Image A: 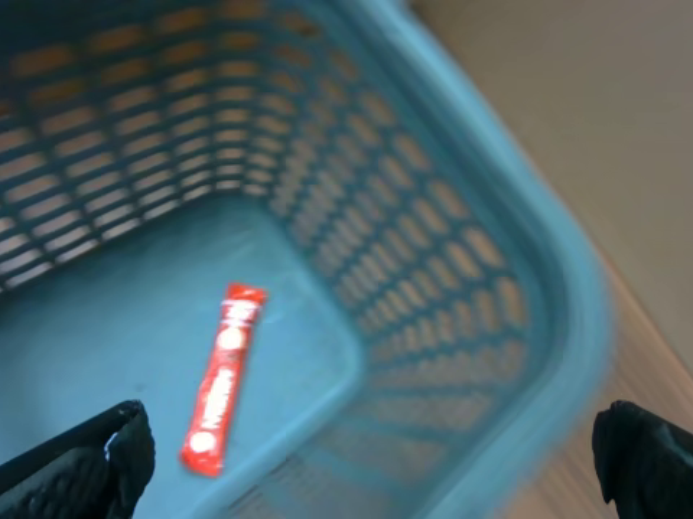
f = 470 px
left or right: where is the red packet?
left
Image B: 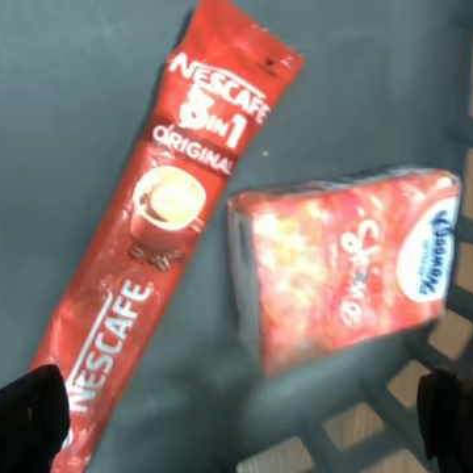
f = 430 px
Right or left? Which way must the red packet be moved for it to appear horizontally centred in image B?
left
